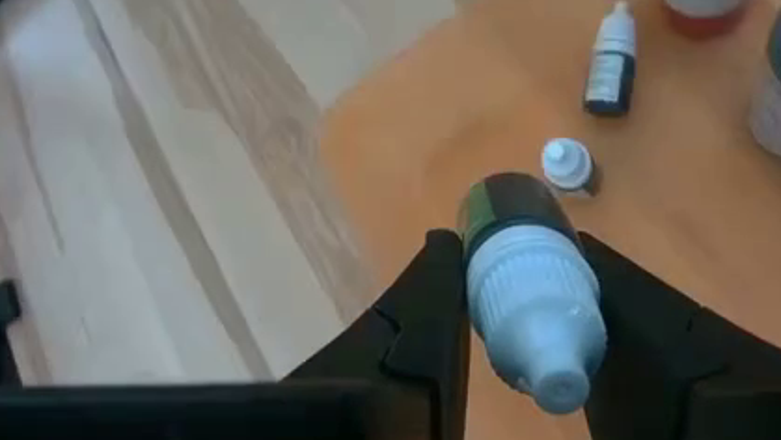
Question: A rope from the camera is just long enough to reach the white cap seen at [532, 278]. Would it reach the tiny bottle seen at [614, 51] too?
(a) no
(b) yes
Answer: a

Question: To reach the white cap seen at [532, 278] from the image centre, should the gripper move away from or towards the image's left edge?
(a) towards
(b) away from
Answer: b

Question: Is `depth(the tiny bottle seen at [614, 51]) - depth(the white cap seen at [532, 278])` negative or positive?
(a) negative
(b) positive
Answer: b

